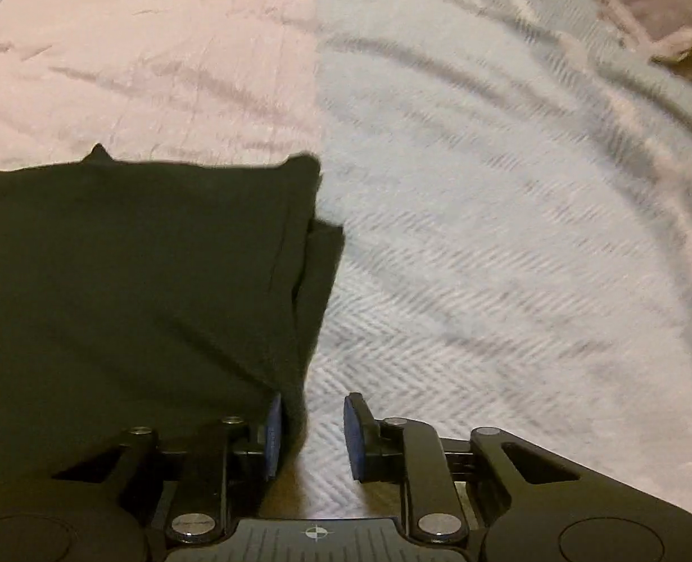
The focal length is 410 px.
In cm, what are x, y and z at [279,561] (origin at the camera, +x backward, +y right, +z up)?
(-4.8, -0.8, -3.9)

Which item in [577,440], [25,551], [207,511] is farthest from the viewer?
[577,440]

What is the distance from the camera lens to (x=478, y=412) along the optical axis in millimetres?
173

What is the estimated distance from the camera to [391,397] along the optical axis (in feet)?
0.58

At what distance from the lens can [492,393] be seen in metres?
0.18

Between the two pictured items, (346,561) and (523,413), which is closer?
(346,561)

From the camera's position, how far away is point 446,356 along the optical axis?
187 millimetres

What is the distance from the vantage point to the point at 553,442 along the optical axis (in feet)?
0.54

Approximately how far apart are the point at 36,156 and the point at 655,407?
1.608 feet

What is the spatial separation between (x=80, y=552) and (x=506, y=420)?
171 millimetres

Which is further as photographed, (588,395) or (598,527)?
(588,395)

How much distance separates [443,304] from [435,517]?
0.15 metres

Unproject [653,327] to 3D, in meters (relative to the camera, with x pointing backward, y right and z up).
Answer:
(-0.191, 0.178, -0.024)

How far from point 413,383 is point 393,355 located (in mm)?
16

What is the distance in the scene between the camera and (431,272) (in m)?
0.21

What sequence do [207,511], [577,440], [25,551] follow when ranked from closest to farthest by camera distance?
[25,551]
[207,511]
[577,440]

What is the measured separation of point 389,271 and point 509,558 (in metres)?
0.17

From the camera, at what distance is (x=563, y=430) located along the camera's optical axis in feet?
0.55

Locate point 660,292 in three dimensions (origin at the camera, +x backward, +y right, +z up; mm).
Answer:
(-202, 194, -5)

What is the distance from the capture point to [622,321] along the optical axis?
0.19 meters

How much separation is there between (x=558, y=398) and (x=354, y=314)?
0.11 meters

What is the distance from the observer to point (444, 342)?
0.19 meters
